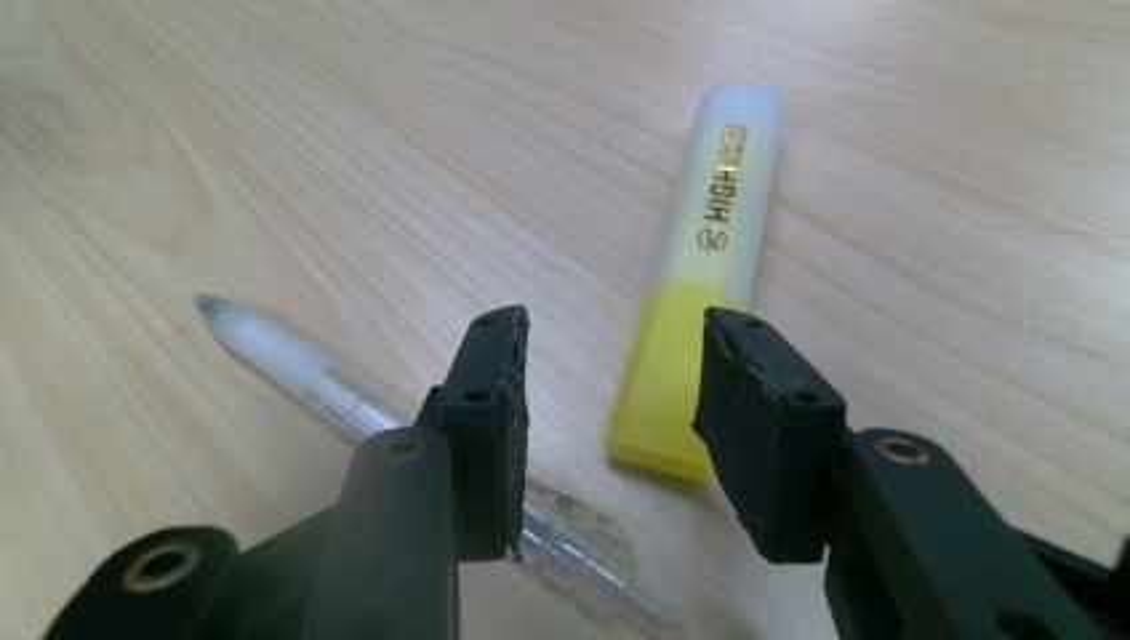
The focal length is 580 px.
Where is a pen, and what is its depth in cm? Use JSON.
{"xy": [571, 556], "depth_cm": 11.2}
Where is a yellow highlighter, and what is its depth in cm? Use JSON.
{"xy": [707, 270], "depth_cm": 13.9}
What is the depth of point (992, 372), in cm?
13.2
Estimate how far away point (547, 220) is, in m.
0.173
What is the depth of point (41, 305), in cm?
17.8
